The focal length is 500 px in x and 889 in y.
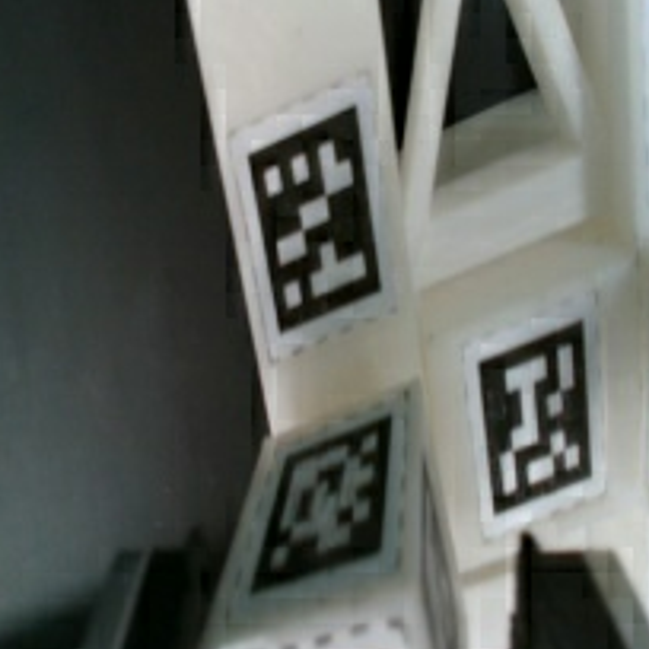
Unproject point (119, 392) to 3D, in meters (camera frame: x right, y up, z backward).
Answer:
(-0.084, -0.016, -0.209)

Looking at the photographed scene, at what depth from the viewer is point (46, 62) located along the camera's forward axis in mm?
183

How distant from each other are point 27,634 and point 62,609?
0.019 meters

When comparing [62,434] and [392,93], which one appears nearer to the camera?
[392,93]

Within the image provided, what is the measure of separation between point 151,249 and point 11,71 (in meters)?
0.060

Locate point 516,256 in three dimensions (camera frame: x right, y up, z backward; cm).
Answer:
(3.9, 0.8, -10.2)

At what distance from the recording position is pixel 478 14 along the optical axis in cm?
17.7

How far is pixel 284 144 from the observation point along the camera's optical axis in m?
0.089

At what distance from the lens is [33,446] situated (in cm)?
21.4

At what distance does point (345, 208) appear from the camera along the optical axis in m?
0.092

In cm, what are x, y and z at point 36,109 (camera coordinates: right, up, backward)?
(-10.6, 4.5, -18.7)

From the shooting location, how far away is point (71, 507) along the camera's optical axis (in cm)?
22.0

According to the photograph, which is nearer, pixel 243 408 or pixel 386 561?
pixel 386 561

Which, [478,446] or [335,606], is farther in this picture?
[478,446]

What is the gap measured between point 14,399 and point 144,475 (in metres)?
0.055

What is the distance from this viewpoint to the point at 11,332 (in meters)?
0.204

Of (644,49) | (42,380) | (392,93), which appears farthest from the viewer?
(42,380)

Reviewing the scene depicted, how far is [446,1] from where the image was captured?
0.305ft

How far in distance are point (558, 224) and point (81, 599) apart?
0.714ft

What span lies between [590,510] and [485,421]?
0.084 feet

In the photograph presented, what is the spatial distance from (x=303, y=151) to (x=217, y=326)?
12.1 cm

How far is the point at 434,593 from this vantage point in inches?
2.83

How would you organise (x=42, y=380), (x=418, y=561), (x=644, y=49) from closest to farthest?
(x=418, y=561) → (x=644, y=49) → (x=42, y=380)
